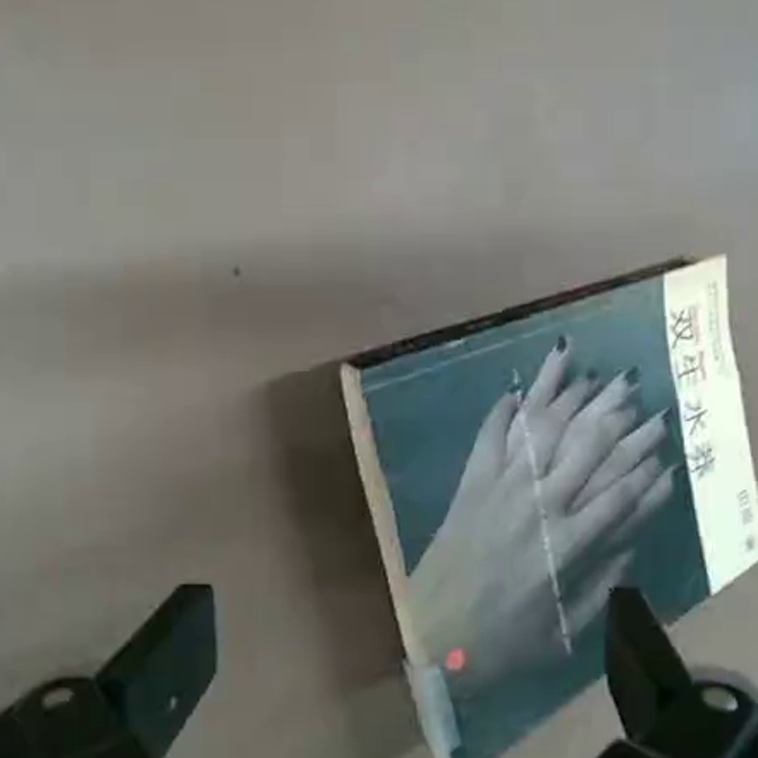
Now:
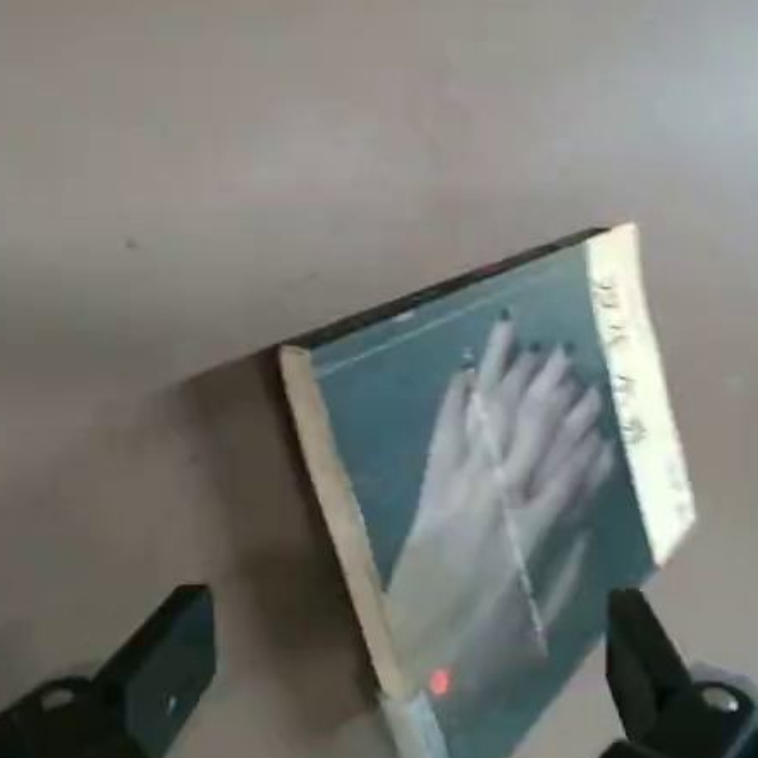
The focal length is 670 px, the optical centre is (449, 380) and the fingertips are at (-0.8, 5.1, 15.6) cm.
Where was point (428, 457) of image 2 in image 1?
[466, 467]
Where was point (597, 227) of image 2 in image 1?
[676, 261]
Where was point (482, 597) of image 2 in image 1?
[506, 593]
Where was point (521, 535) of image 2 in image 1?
[556, 543]
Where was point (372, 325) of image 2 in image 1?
[422, 350]
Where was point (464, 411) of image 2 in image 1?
[508, 428]
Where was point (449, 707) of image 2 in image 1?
[463, 682]
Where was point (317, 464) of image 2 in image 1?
[363, 464]
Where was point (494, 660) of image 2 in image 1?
[513, 651]
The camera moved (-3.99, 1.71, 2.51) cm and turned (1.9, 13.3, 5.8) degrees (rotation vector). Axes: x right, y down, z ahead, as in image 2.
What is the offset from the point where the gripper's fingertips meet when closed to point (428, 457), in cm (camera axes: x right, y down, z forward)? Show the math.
Same point in image 1: (466, 467)
Lens distortion: small
Without the rotation = (466, 467) rotated by (-1.9, -13.3, -5.8) degrees = (319, 498)
Disparity in x = 319 - 428 = -109 px
Pixels from centre = 319 - 449 = -130 px
Depth = (focal length * move right - pixels from centre * move ahead) / disparity = (670 * (-3.99) - (-130) * 2.51) / (-109) = (-2673.3 - (-326.3)) / (-109) = -2347 / (-109) = 21.5 cm
Right of the camera = (x - centre x) * depth / focal length = (428 - 449) * 21.5 / 670 = -0.7 cm
Down from the camera = (y - centre y) * depth / focal length = (457 - 380) * 21.5 / 670 = 2.5 cm
Offset = (right, down, depth) - fingertips = (-0.7, 2.5, 21.5) - (-0.8, 5.1, 15.6) = (0.1, -2.6, 5.9) cm
Would closing now pinch that exact spot? no
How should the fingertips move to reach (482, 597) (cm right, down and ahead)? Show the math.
Same point in image 1: (506, 593)
Lens distortion: small
Without the rotation = (506, 593) rotated by (-1.9, -13.3, -5.8) degrees = (373, 620)
Disparity in x = 373 - 482 = -109 px
Pixels from centre = 373 - 449 = -76 px
Depth = (focal length * move right - pixels from centre * move ahead) / disparity = (670 * (-3.99) - (-76) * 2.51) / (-109) = (-2673.3 - (-190.76)) / (-109) = -2482.54 / (-109) = 22.8 cm
Right of the camera = (x - centre x) * depth / focal length = (482 - 449) * 22.8 / 670 = 1.1 cm
Down from the camera = (y - centre y) * depth / focal length = (597 - 380) * 22.8 / 670 = 7.4 cm
Offset = (right, down, depth) - fingertips = (1.1, 7.4, 22.8) - (-0.8, 5.1, 15.6) = (1.9, 2.3, 7.2) cm
Would closing now pinch that exact spot? no
